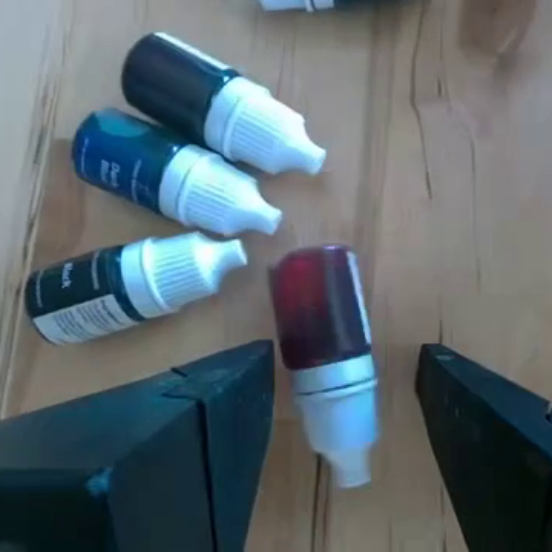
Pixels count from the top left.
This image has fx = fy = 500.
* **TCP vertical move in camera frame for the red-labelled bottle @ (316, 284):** up
